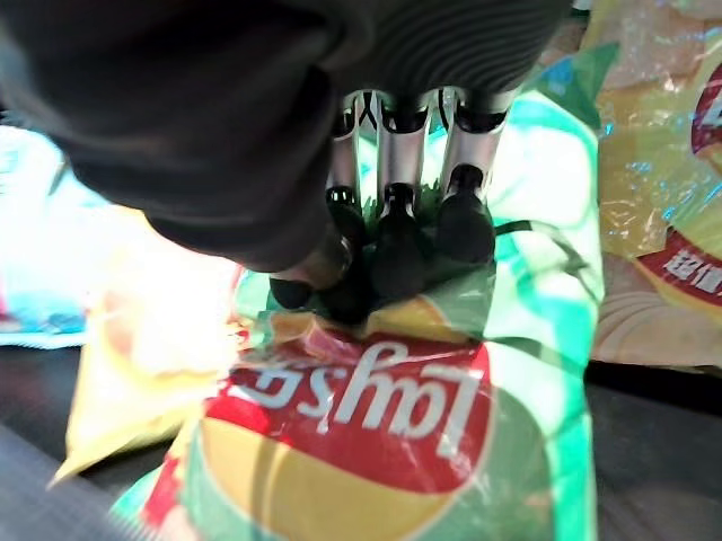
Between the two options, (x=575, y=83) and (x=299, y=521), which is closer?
(x=299, y=521)

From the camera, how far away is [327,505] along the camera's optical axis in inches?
3.22

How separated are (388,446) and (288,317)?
1.95 inches

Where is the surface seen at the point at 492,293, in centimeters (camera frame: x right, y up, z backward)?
(4.3, -0.2, -10.4)

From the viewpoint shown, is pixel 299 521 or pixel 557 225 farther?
pixel 557 225

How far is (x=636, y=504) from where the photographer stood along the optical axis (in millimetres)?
109

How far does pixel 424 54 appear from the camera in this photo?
0.220 feet

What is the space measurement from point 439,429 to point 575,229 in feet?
0.290

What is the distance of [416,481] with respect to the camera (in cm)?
8.0

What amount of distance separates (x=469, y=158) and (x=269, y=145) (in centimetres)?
7.1

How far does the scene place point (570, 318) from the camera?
4.06 inches

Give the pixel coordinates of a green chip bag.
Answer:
[530, 339]

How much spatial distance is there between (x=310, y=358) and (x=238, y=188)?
0.201ft

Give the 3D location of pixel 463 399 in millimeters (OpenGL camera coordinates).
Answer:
(29, -28, -88)

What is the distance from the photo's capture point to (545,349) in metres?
0.095

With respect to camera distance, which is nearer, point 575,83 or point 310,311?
point 310,311

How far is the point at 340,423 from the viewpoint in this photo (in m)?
0.089

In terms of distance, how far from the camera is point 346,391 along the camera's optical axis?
3.69 inches
